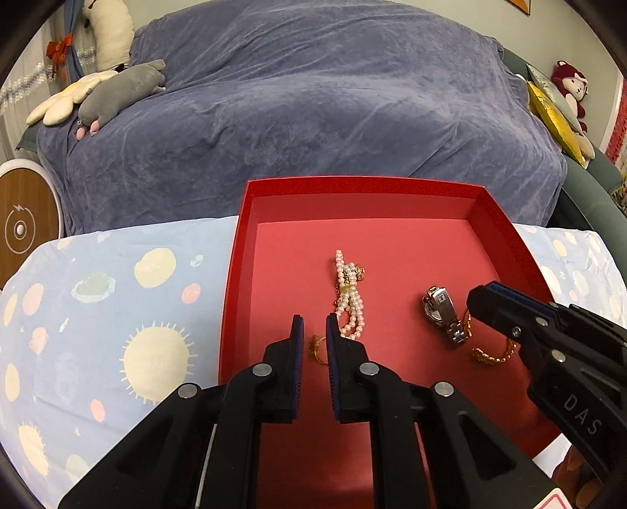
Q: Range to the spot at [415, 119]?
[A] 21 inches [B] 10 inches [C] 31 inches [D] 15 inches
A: [A] 21 inches
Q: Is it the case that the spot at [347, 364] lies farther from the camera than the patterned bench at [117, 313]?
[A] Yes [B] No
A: [B] No
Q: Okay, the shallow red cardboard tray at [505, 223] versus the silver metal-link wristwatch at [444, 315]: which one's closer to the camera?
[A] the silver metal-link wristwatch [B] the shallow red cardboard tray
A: [A] the silver metal-link wristwatch
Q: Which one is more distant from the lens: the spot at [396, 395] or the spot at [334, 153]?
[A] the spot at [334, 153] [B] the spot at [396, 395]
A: [A] the spot at [334, 153]
